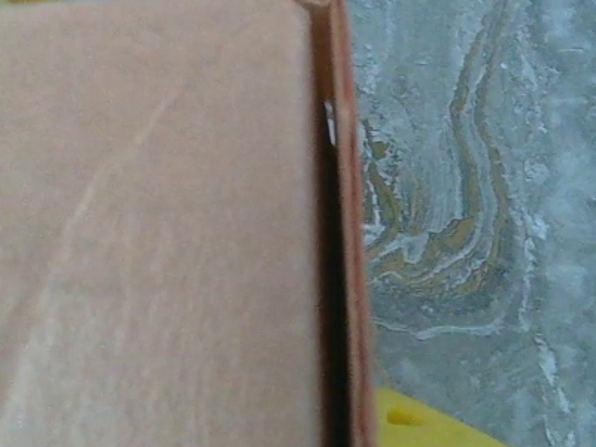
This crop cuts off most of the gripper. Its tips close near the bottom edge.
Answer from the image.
> How far laterally do the gripper fingers have to travel to be aligned with the box at <185, 252>? Answer in a sentence.
Lining my fingers up with the box at <185, 252> takes a sideways move of 1.3 centimetres left.
> From what the wrist cam shows, up or down to be dead-on the box at <185, 252>? Answer in a sentence.
In the camera picture, the vertical way to aim at the box at <185, 252> is up.
